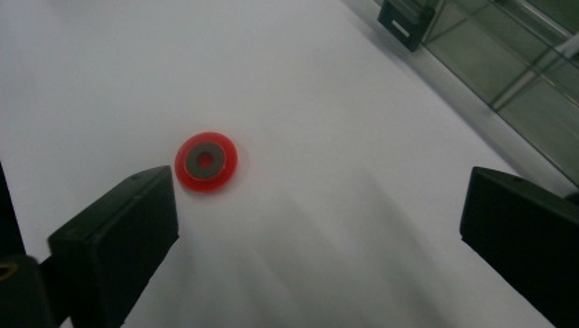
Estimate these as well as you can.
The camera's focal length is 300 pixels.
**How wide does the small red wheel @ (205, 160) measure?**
2.8 cm

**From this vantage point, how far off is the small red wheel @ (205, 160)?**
13.3 cm

